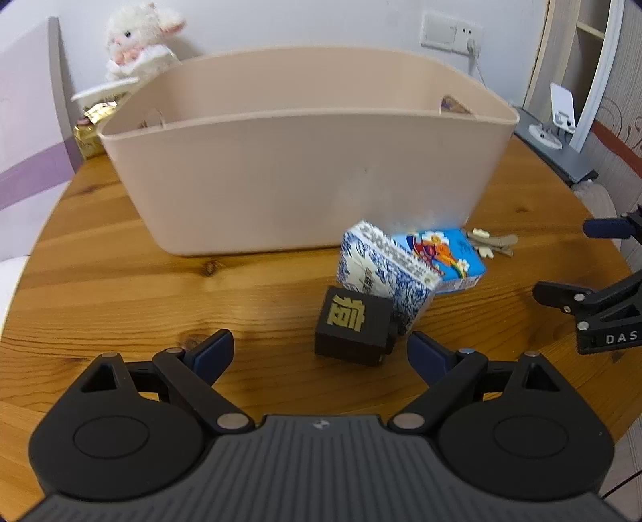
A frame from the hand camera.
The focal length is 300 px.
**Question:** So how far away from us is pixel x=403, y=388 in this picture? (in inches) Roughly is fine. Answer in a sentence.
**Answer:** I'd say 7 inches.

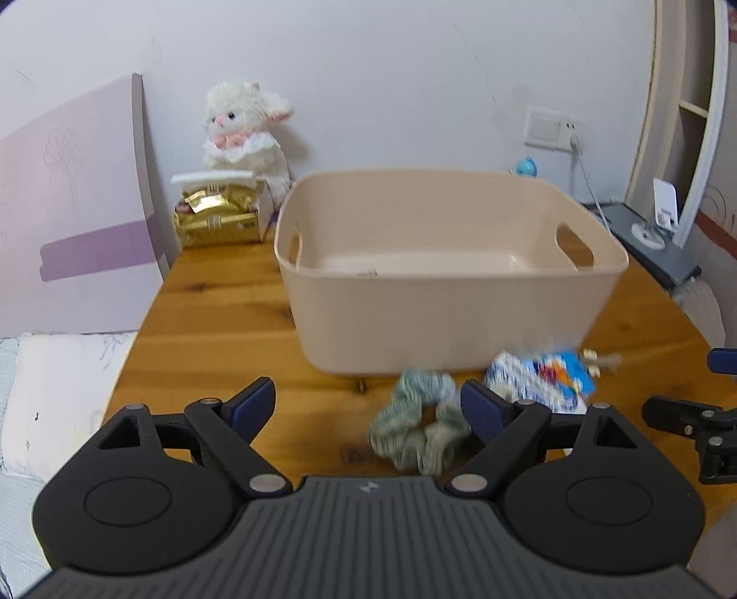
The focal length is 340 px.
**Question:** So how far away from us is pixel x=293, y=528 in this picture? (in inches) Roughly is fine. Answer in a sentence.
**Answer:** I'd say 2 inches.

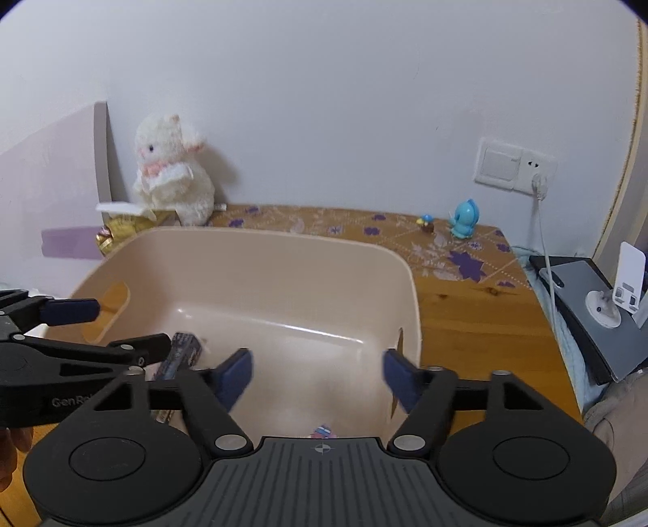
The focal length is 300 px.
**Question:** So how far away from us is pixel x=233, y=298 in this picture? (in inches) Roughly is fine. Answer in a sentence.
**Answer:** I'd say 14 inches.

